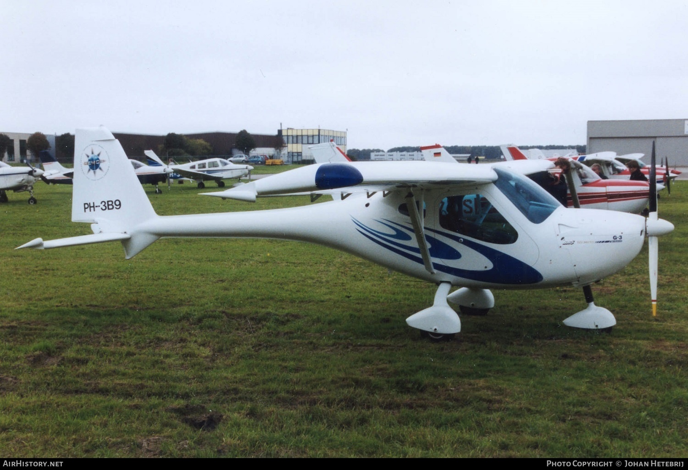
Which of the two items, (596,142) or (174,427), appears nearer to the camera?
(174,427)

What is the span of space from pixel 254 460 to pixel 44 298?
598 centimetres

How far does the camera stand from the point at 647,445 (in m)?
4.05

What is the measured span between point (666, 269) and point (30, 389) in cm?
1014

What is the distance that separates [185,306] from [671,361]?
19.9 ft

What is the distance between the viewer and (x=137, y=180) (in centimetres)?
782

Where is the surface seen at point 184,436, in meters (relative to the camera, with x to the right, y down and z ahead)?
(-1.22, 1.55, 4.35)

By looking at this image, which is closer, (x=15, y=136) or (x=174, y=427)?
(x=174, y=427)

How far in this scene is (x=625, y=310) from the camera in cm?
778

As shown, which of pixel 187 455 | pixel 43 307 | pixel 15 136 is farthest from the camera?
pixel 15 136

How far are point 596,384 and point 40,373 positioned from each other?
539cm

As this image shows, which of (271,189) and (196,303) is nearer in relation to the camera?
(271,189)

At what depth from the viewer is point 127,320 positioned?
7.46 meters

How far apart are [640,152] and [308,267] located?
5691 centimetres

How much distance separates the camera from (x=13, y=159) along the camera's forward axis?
37.1 meters

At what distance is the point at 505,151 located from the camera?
30000mm

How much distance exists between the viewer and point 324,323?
738cm

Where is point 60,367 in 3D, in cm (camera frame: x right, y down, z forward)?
(-292, 137, 584)

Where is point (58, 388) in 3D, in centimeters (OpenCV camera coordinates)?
(-270, 144, 536)

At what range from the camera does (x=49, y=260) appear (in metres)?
11.4

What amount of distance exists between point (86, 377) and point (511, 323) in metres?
4.99

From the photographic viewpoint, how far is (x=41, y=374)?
18.5ft

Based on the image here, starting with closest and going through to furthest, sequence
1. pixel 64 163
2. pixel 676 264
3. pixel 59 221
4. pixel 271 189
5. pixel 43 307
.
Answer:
pixel 271 189
pixel 43 307
pixel 676 264
pixel 59 221
pixel 64 163
